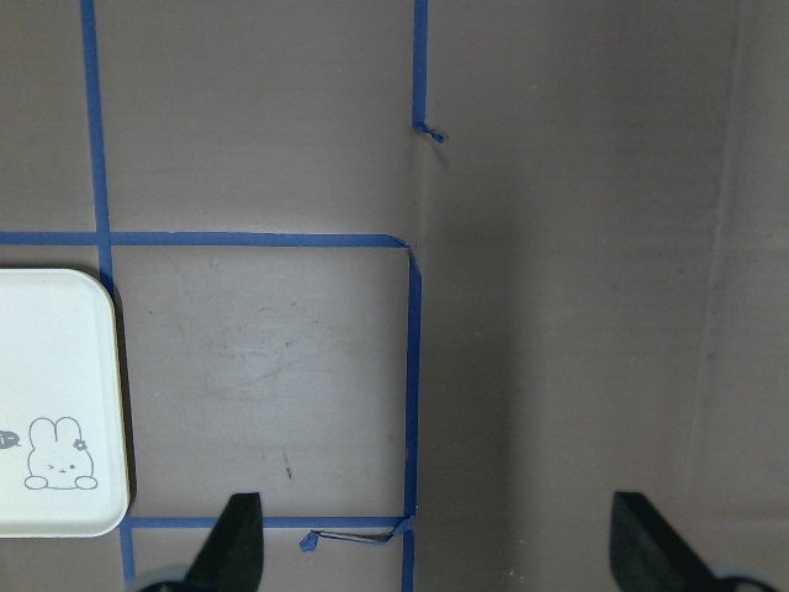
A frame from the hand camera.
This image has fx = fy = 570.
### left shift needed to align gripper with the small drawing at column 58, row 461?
Yes.

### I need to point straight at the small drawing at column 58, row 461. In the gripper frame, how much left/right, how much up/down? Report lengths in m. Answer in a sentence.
The gripper should go 0.293 meters to the left and 0.111 meters down.

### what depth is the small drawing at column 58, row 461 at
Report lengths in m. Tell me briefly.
About 0.468 meters.

